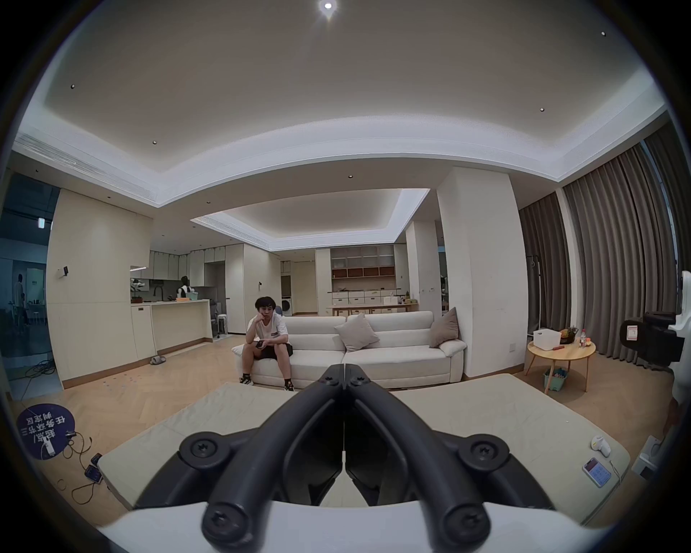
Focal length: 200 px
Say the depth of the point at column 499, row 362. 1.69m or so.
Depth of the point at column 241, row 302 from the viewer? It's about 4.73m away.
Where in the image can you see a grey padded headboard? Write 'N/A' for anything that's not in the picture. N/A
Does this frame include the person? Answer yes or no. yes
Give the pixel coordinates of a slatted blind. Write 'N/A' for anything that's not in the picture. N/A
